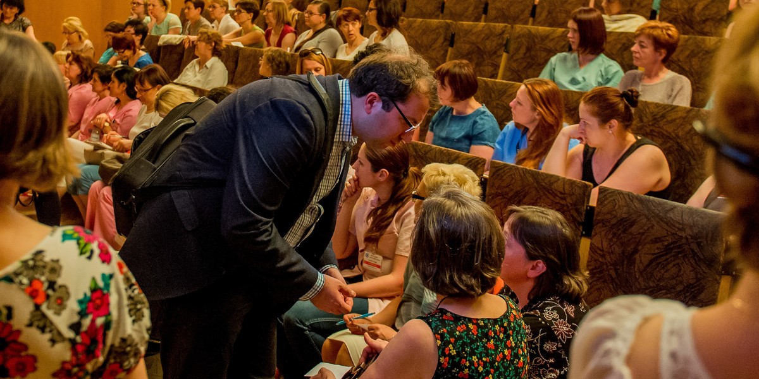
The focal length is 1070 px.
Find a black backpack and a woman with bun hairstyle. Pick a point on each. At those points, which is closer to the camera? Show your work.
Black backpack: pixel (164, 148), depth ≈ 325.7 cm
Woman with bun hairstyle: pixel (610, 148), depth ≈ 448.5 cm
Comparison: 325.7 < 448.5
Closer to the camera: black backpack
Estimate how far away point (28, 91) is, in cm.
219.4
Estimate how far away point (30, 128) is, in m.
2.201
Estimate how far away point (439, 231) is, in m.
2.995
